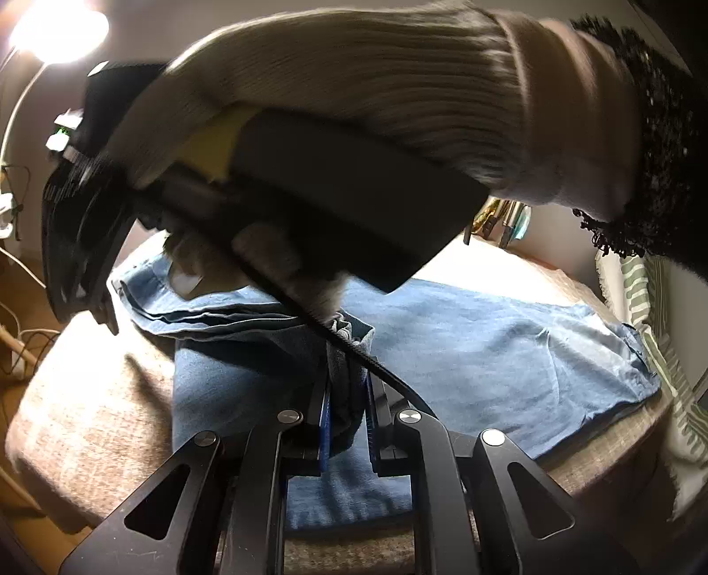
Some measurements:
[request] What's the depth to pixel (x=205, y=384)?
[a] 268 mm [b] 996 mm [c] 139 mm [d] 516 mm
[reply] c
[request] How far away does pixel (x=206, y=185) sit from the point where this was shot?
[a] 108 mm [b] 61 mm
[reply] b
[request] How far does the camera sit from the light blue denim pants at (x=486, y=353)?
[a] 231 mm [b] 505 mm
[reply] a
[request] How far is pixel (x=197, y=193) from where the picture was taken?
[a] 61 mm [b] 120 mm
[reply] a
[request] How far from the camera would you say pixel (x=528, y=272) is?
[a] 249 mm [b] 169 mm [c] 366 mm [d] 540 mm
[reply] d
